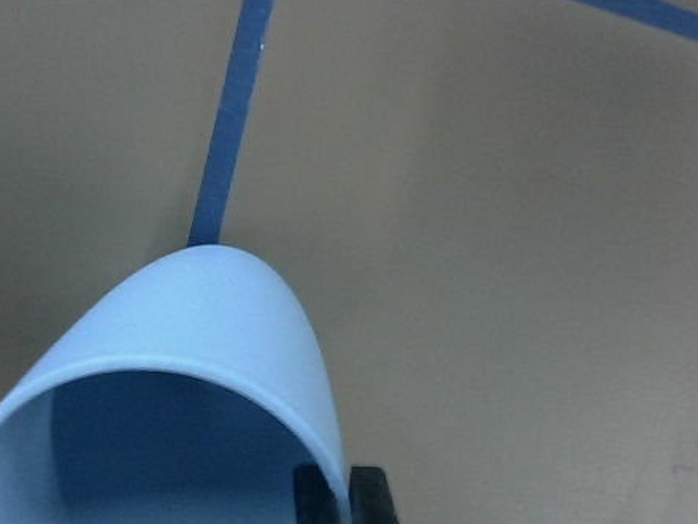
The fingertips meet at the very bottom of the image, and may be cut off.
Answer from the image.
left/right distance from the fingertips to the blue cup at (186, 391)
0.044 m to the left or so.
